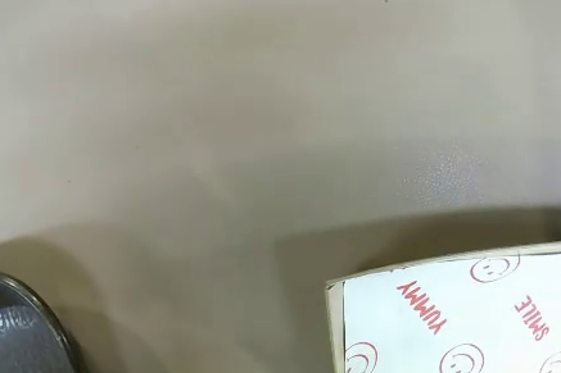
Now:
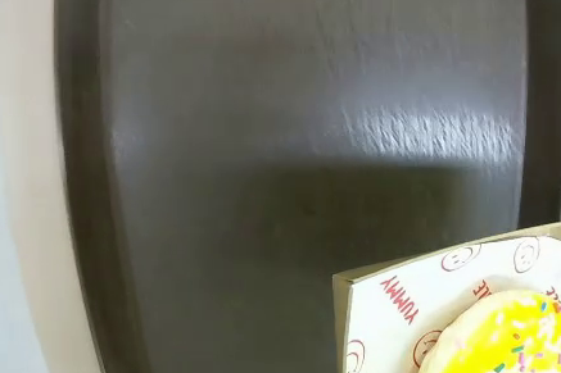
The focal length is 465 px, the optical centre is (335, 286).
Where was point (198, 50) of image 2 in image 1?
out of view
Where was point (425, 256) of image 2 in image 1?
moved
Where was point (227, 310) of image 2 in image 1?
out of view
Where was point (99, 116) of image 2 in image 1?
out of view
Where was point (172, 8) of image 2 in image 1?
out of view
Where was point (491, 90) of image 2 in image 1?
out of view
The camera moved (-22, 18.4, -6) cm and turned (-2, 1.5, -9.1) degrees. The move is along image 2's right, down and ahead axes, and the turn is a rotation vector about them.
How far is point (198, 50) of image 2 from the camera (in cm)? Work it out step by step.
Match in image 1: out of view, so can't triangulate
Depth by eye ≈ 23.0 cm
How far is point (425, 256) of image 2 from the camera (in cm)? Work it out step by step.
Match in image 1: it moved, so can't triangulate
Depth by eye ≈ 15.0 cm
